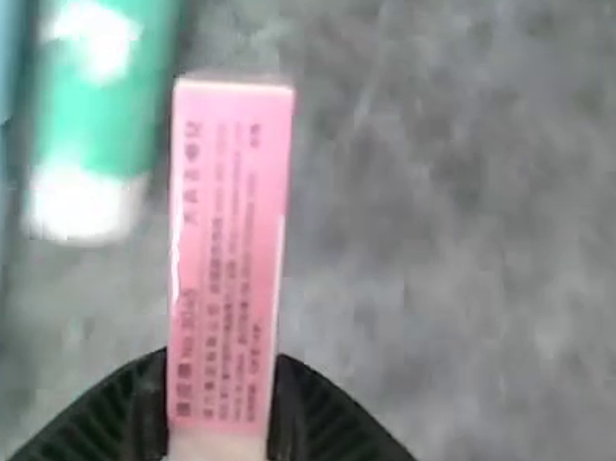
Judging by eye, the spot at (114, 186) is 0.13 m from the camera.
Of the two, the spot at (395, 460) and the spot at (38, 100), the one nearest the camera is the spot at (395, 460).
The distance from the camera to the pink rectangular eraser at (226, 232) comes out to 0.10 m.
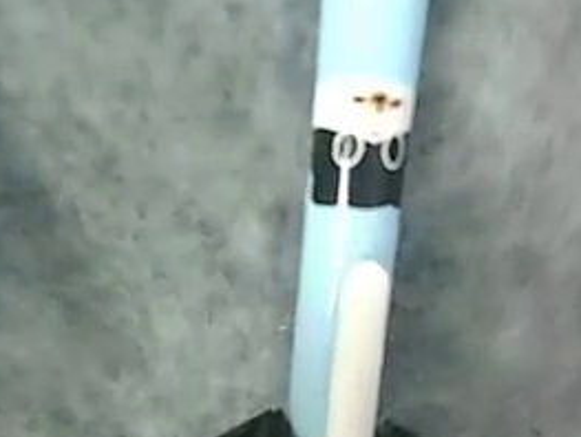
Judging by eye, the spot at (74, 51) is 0.12 m from the camera.
The distance from the camera to the spot at (522, 274) comes out to 0.12 m.
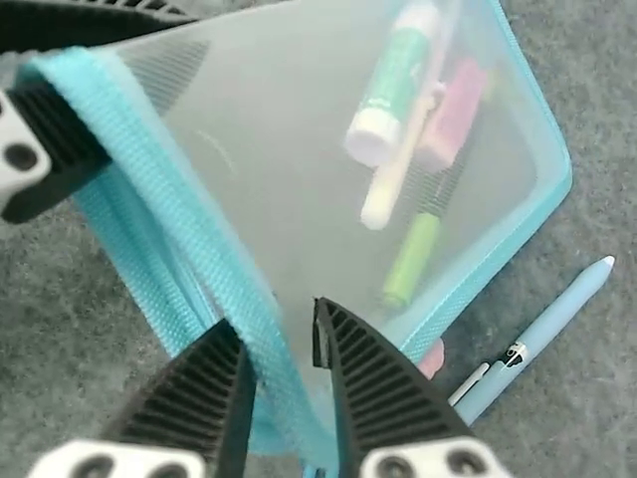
Judging by eye, the spot at (309, 442) is 0.13 m from the camera.
The distance from the camera to the spot at (610, 57) comes out to 0.26 m.
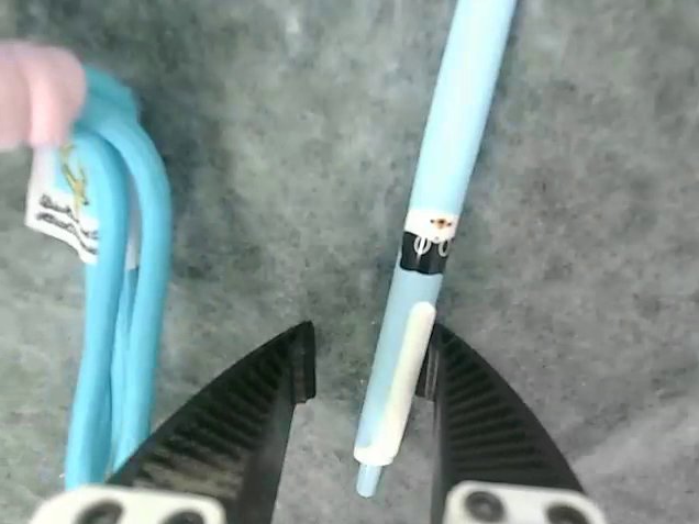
Judging by eye, the light blue pen at (448, 164) is 0.10 m from the camera.
The distance from the camera to the white tag at (62, 201) comes out to 0.11 m.
